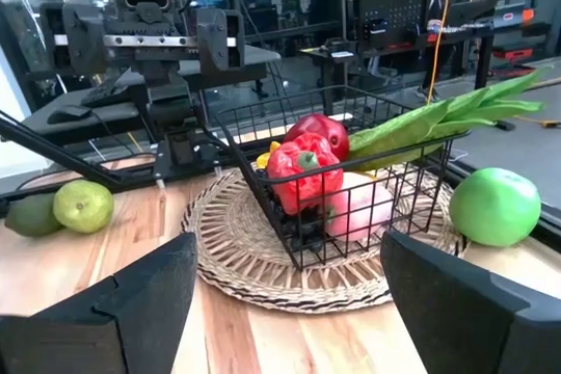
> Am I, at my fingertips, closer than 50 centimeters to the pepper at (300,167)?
yep
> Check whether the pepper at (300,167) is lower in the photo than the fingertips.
nope
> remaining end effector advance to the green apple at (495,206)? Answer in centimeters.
21.0 centimeters
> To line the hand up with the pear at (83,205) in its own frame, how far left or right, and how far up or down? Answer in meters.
0.262 meters to the left and 0.134 meters down
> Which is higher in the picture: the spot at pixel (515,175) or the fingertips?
the spot at pixel (515,175)
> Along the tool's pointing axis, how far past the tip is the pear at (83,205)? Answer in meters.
0.334 meters
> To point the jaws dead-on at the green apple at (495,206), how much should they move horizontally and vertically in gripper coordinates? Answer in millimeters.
222 millimeters to the right and 80 millimeters down
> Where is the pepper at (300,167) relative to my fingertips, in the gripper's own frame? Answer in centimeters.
2.5 centimeters to the right, 3.8 centimeters down and 20.5 centimeters forward
